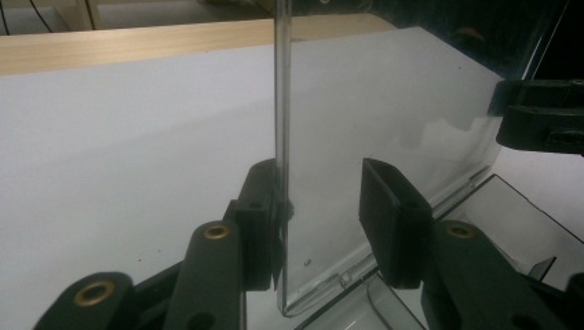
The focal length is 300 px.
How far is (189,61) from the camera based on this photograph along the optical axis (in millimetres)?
289

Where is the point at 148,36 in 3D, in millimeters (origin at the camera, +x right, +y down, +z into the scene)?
(-167, -150, 346)

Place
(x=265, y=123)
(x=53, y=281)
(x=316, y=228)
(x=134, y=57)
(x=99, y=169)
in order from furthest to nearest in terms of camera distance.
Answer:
(x=134, y=57), (x=265, y=123), (x=99, y=169), (x=53, y=281), (x=316, y=228)

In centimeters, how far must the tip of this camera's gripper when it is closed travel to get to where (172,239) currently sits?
10.2

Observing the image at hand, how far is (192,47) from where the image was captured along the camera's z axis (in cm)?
35.0

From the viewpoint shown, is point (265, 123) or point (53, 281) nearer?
point (53, 281)

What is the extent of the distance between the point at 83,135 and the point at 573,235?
0.32 m

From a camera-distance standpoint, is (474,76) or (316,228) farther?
(474,76)

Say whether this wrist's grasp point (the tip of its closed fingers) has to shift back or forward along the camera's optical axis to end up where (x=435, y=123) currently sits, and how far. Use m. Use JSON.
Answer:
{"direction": "forward", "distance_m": 0.029}

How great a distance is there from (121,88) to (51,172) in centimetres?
9.2

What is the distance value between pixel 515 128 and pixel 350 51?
0.13m

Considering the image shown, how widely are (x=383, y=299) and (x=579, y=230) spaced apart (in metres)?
0.21

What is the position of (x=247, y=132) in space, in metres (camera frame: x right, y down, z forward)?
(-0.035, -0.026, 0.240)

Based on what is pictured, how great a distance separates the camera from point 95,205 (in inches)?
6.73

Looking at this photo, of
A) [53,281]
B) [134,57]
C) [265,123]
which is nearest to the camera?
[53,281]

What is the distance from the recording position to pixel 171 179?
7.65 inches

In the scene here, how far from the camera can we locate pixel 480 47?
0.455 feet

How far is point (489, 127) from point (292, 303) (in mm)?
171

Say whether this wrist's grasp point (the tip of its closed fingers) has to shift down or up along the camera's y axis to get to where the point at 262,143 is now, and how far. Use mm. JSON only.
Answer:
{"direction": "up", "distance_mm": 23}

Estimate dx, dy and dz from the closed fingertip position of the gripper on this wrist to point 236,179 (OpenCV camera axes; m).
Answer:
(-0.048, 0.004, 0.094)

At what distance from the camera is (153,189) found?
0.19 m

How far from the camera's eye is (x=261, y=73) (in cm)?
30.3

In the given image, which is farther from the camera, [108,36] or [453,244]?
[108,36]

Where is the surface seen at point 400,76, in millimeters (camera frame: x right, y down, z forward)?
(36, -29, 99)

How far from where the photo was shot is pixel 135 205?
0.579ft

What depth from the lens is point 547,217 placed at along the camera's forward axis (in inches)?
7.34

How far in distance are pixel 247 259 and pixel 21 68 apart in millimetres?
308
